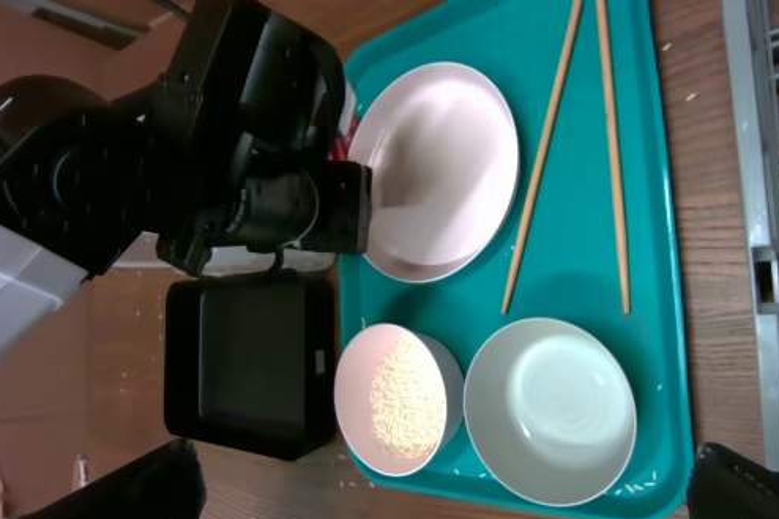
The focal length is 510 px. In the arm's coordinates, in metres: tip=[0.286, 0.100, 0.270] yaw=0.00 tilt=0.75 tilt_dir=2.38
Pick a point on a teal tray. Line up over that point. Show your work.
Teal tray: at (499, 37)
Where the gripper would land: (688, 361)
Gap right in the picture ≈ -0.137 m
Gap up in the picture ≈ 0.254 m
Picture right, in the arm's axes = (cos(yaw), sin(yaw)) = (cos(0.00), sin(0.00)) = (1.000, 0.000)
Picture up, in the arm's axes = (-sin(yaw), cos(yaw)) = (0.000, 1.000)
Move = gap right × picture right + gap up × picture up = -0.137 × (1.000, 0.000) + 0.254 × (0.000, 1.000) = (-0.137, 0.254) m
New position = tip + move = (0.286, 0.100) + (-0.137, 0.254) = (0.149, 0.354) m
Distance to move = √((-0.137)² + 0.254²) = 0.289 m
Lined up to begin with (within 0.02 m)? 0.289 ≥ 0.02, so no
